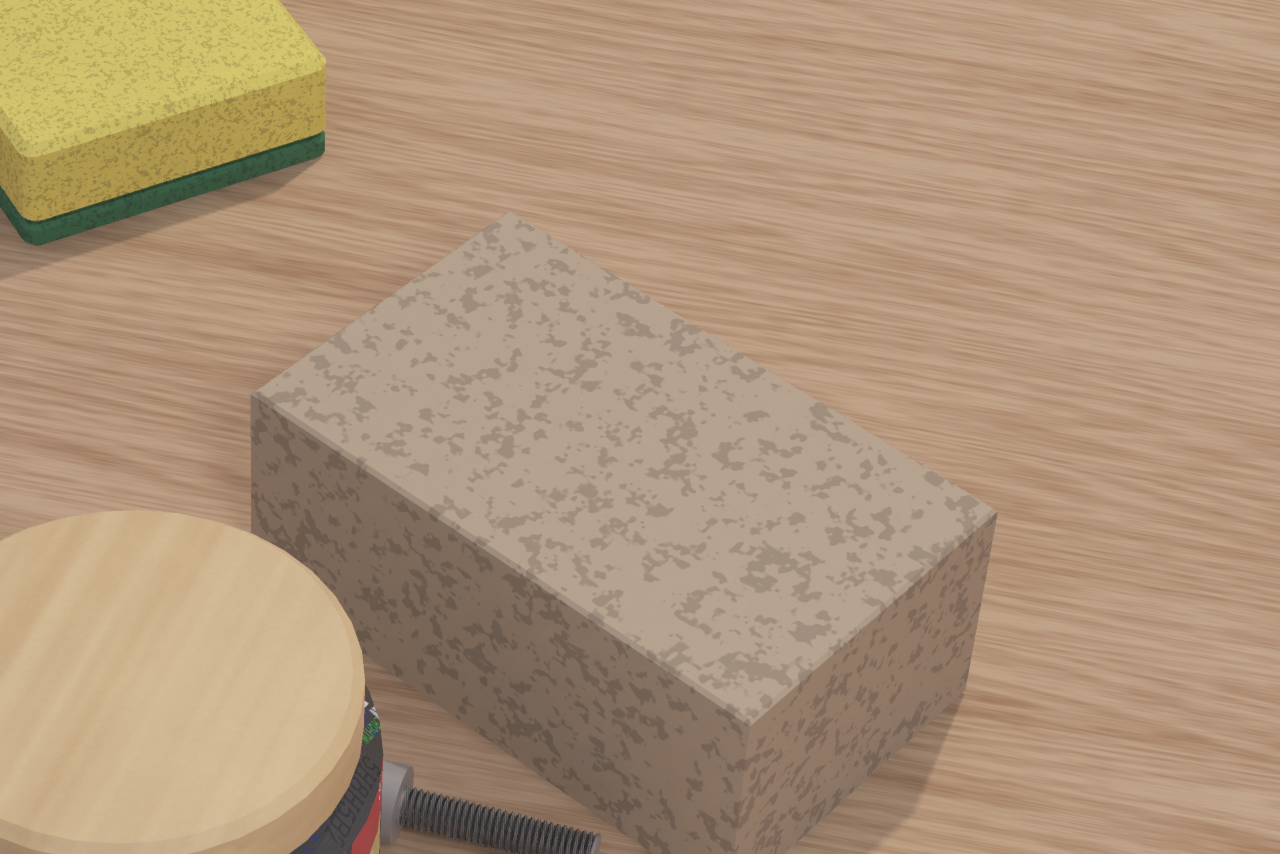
Q: Range to the surface at column 604, row 574?
Options: 110.8 centimetres | 74.1 centimetres
A: 74.1 centimetres
Q: Kindly provide the distance between the surface at column 513, row 383 and the box located at column 621, row 545.
Options: 4.7 centimetres | 10.3 centimetres
A: 4.7 centimetres
Q: Looking at this photo, would you say the surface at column 999, row 15 is nearer to the camera than the surface at column 723, row 571?
Options: Yes | No
A: No
Q: How far is the surface at column 1045, row 508 from where the picture was taken?
Options: 83.6 centimetres | 123.5 centimetres
A: 83.6 centimetres
Q: Can you tell how far the bolt located at column 471, row 820 is from the camera?
Options: 75.1 centimetres | 45.2 centimetres
A: 75.1 centimetres
Q: What distance separates the box located at column 621, row 545 from the camera?
Options: 35.4 centimetres | 74.7 centimetres | 51.4 centimetres
A: 74.7 centimetres
